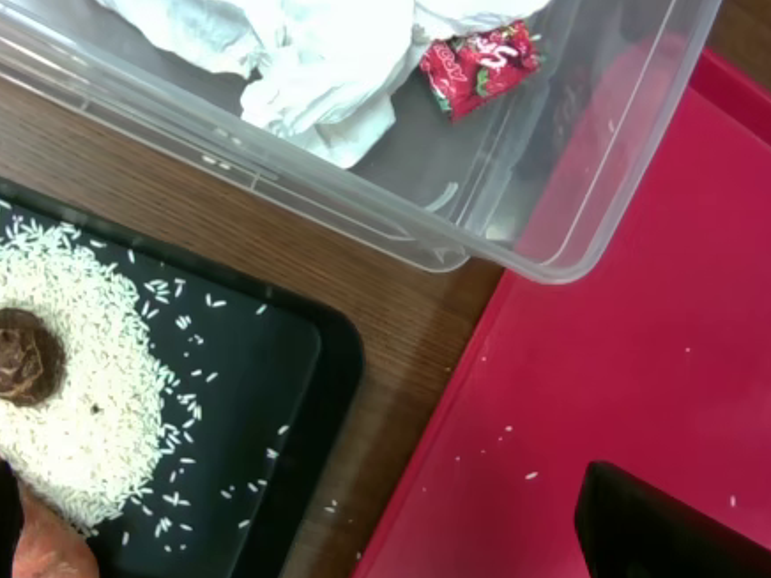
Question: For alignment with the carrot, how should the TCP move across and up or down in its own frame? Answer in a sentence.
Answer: In its own frame, the gripper should go toward the carrot by 107 millimetres to the left and 141 millimetres down.

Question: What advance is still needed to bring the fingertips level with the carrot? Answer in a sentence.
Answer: Ignoring sideways offset, the carrot is ahead of the fingertips along the approach axis by 96 millimetres.

